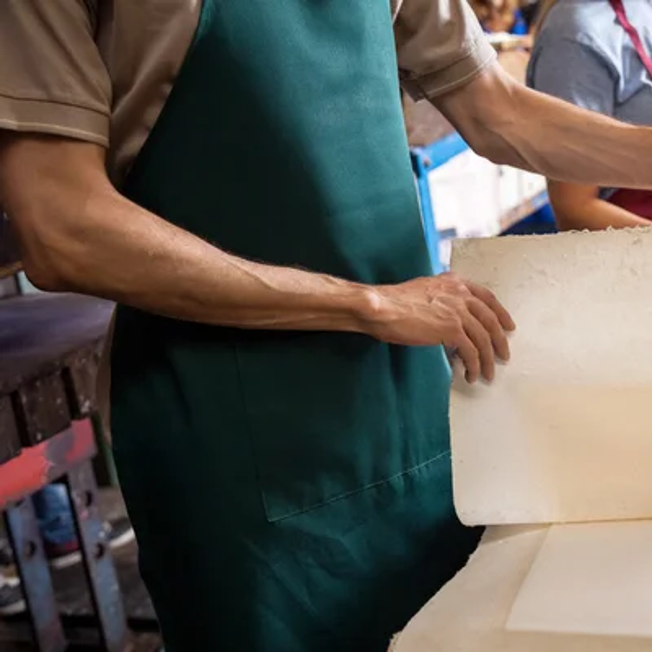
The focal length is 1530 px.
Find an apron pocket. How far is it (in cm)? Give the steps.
Location: (330, 416)
Edges: (242, 396), (445, 442)
Span in the image = √((445 - 242)² + (442 - 396)²) = 208 px
True span ≈ 25.8 cm
Distance from the camera = focal length · true span / span in the image = 1530 · 25.8 / 208 = 189.8 cm
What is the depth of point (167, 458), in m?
1.90
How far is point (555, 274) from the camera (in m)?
1.85
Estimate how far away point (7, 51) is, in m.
1.67
